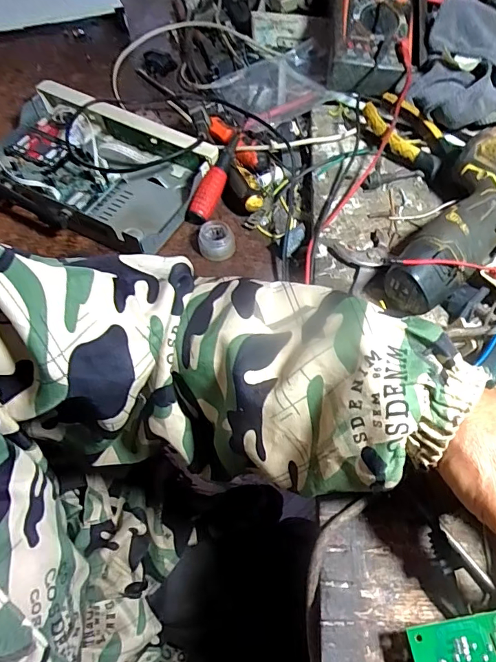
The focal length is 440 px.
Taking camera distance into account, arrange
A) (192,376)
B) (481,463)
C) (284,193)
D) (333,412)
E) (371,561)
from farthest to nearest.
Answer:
1. (284,193)
2. (192,376)
3. (371,561)
4. (333,412)
5. (481,463)

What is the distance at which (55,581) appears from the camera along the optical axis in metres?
0.309

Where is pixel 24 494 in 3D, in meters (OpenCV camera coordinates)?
(-0.142, 0.105, 0.295)

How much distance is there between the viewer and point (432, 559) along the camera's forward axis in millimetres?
270

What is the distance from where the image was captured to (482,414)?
21.8cm

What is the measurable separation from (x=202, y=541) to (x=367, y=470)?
30.6cm

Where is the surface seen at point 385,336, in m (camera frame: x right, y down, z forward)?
(0.079, 0.004, 0.246)

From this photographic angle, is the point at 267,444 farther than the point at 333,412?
Yes

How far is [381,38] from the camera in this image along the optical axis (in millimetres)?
494

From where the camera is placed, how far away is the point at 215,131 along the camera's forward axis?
511 mm

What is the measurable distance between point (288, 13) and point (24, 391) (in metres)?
0.553

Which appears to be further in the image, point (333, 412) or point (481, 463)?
point (333, 412)

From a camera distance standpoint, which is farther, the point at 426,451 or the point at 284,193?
the point at 284,193

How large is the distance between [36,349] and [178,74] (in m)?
0.454

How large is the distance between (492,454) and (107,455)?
0.303m

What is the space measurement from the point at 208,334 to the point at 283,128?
31.4cm

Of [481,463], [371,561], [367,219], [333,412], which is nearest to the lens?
[481,463]

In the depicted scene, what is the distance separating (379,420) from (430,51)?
0.452 meters

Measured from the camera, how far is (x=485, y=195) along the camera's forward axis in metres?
0.369

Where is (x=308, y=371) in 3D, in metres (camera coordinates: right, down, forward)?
(0.037, 0.025, 0.260)

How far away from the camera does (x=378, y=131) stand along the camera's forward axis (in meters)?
0.458

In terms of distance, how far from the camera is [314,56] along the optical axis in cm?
54.2

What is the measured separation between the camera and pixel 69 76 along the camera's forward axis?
0.560 m
